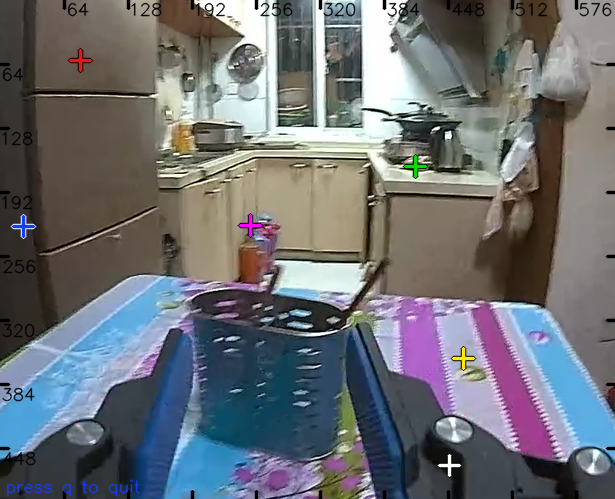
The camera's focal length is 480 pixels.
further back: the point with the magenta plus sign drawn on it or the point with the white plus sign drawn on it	The point with the magenta plus sign drawn on it.
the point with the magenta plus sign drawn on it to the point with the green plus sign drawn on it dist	131 centimetres.
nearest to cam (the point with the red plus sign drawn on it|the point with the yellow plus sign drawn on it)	The point with the yellow plus sign drawn on it.
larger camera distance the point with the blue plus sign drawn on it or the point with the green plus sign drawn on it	The point with the green plus sign drawn on it.
